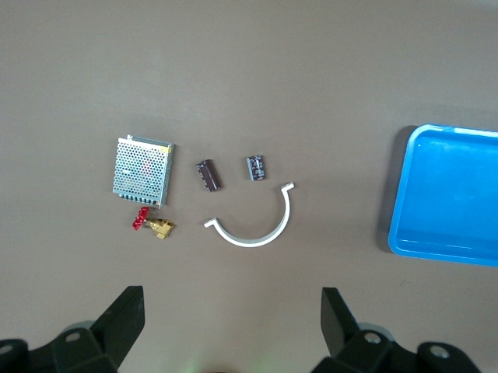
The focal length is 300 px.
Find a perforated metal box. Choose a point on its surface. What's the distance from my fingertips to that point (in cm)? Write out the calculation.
Where the fingertips would meet: pixel (232, 303), depth ≈ 16.4 cm
Perforated metal box: pixel (144, 159), depth ≈ 58.4 cm
Forward = object depth - fingertip depth = 58.4 - 16.4 = 42.0 cm
Right of the fingertips ≈ -19.7 cm
Down from the fingertips ≈ -12.1 cm
Distance = √(forward² + right² + down²) = √(42.0² + (-19.7)² + (-12.1)²) = 47.9 cm
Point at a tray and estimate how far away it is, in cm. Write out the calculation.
Position in the image: (445, 217)
Edge pixels: (442, 259), (457, 127)
Size in the image = √((457 - 442)² + (259 - 127)²) = 133 px
True size ≈ 26.0 cm
Depth = focal length · true size / size in the image = 300 · 26.0 / 133 = 58.6 cm
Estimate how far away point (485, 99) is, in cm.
57.6
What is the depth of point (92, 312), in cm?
68.2
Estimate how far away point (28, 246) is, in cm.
65.8
